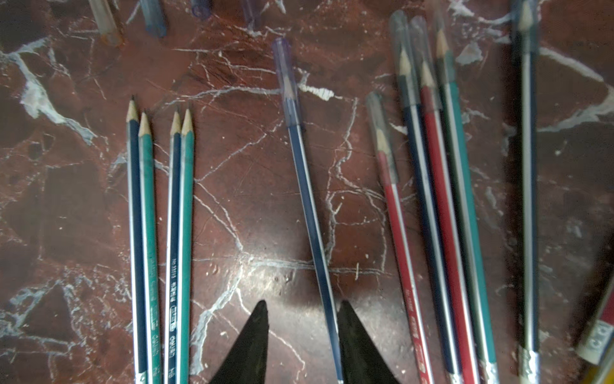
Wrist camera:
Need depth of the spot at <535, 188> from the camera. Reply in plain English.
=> From the viewpoint of this photo, the spot at <535, 188> is 10.7 cm away.
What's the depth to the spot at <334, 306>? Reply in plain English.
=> The z-distance from the camera to the spot at <334, 306> is 12.4 cm.
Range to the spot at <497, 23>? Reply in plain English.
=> Along the camera's viewing axis, the spot at <497, 23> is 11.4 cm out.
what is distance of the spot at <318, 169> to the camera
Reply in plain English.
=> The range from the camera to the spot at <318, 169> is 12.7 cm.
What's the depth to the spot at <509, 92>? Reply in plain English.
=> The spot at <509, 92> has a depth from the camera of 11.4 cm.
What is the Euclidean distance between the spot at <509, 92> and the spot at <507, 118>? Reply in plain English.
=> From the spot at <509, 92> to the spot at <507, 118> it is 1.3 cm.
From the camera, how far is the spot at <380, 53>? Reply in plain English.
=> The distance from the camera to the spot at <380, 53> is 12.2 cm.
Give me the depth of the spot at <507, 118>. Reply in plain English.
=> The estimated depth of the spot at <507, 118> from the camera is 11.4 cm.
